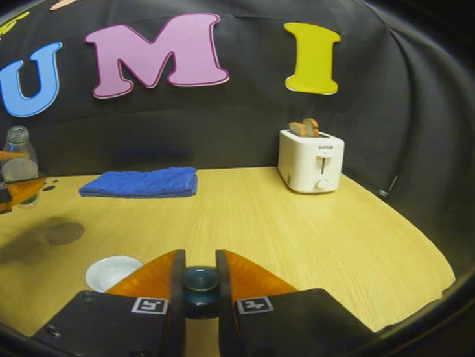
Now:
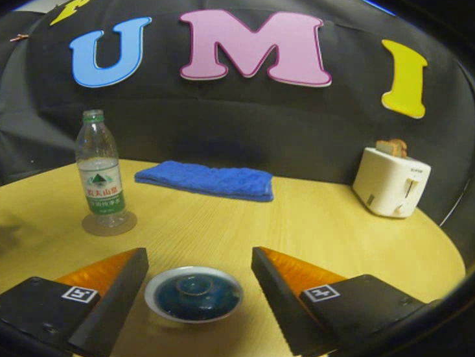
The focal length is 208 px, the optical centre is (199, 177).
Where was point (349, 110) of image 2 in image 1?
[256, 98]
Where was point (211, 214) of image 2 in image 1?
[140, 216]
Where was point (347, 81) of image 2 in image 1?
[247, 73]
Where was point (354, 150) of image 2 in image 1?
[271, 134]
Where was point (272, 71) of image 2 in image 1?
[172, 77]
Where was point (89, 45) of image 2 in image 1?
[13, 77]
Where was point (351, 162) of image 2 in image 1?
[271, 145]
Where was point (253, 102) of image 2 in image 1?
[163, 108]
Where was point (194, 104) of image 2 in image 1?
[112, 119]
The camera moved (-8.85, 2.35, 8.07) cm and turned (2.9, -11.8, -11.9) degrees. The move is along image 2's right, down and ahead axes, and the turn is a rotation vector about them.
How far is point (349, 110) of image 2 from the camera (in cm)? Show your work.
Same point in image 1: (256, 98)
Lens distortion: too large to triangulate
Depth by eye ~ 44.5 cm
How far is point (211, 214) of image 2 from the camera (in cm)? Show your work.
Same point in image 1: (140, 216)
Lens distortion: too large to triangulate
Depth by eye ~ 40.9 cm
